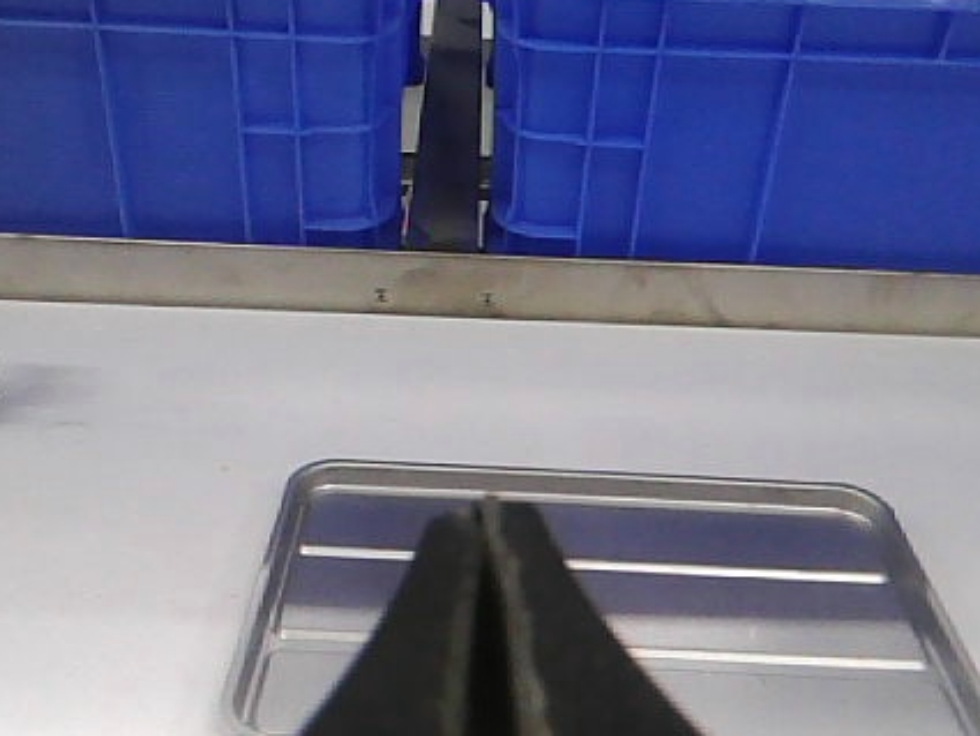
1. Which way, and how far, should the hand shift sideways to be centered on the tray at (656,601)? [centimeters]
right 6.3 centimetres
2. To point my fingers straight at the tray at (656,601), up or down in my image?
down
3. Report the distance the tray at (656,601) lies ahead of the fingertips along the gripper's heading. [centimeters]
24.0 centimetres
